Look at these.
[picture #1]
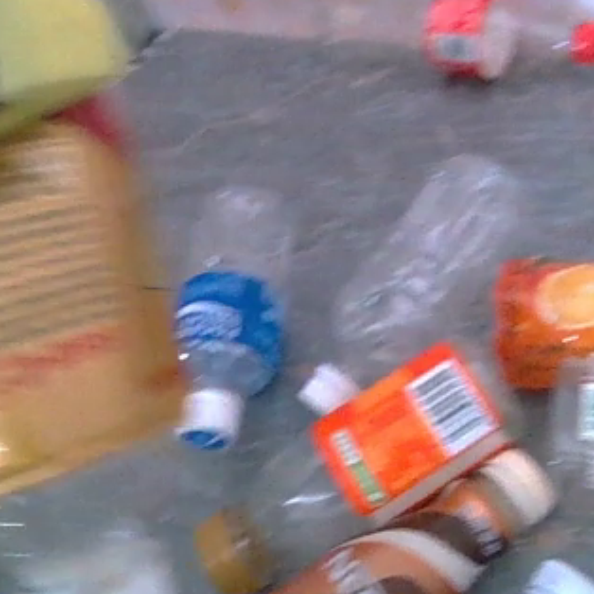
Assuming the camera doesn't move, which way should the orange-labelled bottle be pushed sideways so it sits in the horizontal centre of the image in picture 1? left
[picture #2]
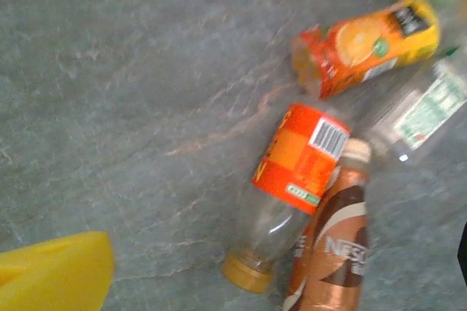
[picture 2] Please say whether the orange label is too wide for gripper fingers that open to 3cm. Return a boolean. true
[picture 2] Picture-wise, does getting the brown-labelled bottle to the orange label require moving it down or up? up
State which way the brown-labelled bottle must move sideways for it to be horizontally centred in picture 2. left
